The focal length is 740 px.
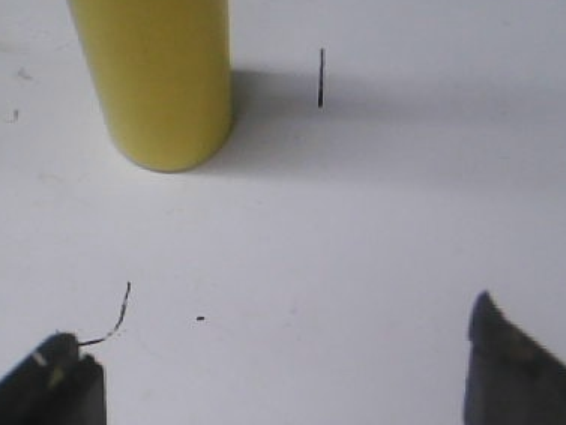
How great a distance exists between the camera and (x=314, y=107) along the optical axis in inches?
14.97

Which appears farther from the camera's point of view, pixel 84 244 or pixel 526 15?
pixel 526 15

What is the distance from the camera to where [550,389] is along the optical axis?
0.091 metres

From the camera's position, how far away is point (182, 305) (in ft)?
1.084

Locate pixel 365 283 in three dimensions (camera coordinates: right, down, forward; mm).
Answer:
(38, 32, 339)

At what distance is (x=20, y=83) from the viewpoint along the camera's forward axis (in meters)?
0.378

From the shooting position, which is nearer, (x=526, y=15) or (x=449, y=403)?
(x=449, y=403)

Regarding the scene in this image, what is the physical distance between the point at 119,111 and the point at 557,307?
0.213 metres

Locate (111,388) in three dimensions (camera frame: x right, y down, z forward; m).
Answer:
(-0.072, 0.073, 0.313)

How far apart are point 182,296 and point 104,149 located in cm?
8.7

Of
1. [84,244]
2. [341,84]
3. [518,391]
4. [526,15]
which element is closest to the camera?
[518,391]

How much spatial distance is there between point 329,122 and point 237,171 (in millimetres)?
55

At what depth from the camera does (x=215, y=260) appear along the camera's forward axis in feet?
1.117

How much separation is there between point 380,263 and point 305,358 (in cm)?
5.7

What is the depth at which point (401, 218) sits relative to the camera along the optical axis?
0.355 meters

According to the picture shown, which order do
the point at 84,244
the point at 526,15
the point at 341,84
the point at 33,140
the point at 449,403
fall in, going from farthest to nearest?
the point at 526,15
the point at 341,84
the point at 33,140
the point at 84,244
the point at 449,403

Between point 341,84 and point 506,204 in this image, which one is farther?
point 341,84

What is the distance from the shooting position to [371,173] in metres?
0.365

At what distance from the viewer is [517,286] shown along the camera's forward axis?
342mm

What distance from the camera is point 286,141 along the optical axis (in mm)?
370

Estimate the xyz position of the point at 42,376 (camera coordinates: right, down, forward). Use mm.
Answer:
(-31, 21, 96)

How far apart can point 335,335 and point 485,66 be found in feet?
0.563

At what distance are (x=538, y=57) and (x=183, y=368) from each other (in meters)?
0.248
